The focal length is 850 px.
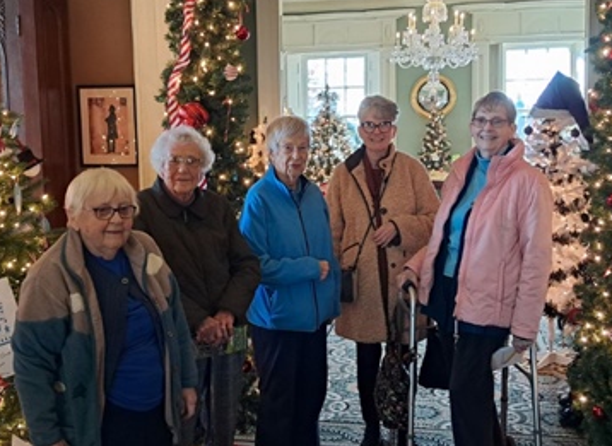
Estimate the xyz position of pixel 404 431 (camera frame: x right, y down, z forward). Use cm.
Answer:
(43, 91, 375)

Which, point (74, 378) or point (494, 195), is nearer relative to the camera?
point (74, 378)

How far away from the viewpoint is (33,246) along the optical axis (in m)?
2.60

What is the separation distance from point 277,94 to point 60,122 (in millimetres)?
2849

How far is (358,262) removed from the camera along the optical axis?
3.58 m

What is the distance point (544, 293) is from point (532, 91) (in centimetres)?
935

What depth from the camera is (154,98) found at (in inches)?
150

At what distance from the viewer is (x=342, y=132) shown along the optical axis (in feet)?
34.7

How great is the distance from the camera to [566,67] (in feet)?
38.4

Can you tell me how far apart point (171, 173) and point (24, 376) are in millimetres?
873

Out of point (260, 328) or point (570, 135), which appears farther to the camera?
point (570, 135)

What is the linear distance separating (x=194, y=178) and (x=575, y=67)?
9.79 m

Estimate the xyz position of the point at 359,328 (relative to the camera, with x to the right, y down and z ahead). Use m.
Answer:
(0.22, 0.45, 3.59)

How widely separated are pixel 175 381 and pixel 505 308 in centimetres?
126

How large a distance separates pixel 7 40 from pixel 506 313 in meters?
2.41

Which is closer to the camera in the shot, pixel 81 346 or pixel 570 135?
pixel 81 346

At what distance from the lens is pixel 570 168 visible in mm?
4953

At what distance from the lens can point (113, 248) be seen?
2.15m

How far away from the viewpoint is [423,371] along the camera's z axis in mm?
3577

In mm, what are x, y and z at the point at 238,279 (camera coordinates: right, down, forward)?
(-223, 186, 2792)

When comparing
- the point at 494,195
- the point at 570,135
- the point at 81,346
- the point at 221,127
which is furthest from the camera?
the point at 570,135

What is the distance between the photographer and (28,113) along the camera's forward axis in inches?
146

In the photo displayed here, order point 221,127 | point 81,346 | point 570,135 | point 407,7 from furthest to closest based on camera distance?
1. point 407,7
2. point 570,135
3. point 221,127
4. point 81,346
